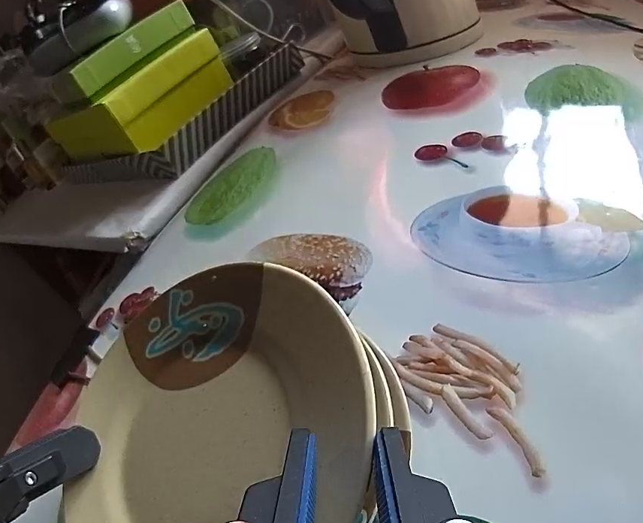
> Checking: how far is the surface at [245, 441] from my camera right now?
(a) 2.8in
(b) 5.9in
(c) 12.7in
(b)
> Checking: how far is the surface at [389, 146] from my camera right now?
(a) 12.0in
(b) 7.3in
(a)
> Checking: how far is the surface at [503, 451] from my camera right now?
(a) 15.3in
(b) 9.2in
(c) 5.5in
(c)
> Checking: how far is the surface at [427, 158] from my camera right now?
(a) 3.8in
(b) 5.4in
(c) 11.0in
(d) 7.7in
(c)
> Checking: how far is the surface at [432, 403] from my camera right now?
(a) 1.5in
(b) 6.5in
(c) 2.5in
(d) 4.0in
(b)
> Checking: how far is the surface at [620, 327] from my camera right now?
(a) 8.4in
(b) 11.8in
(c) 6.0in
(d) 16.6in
(c)
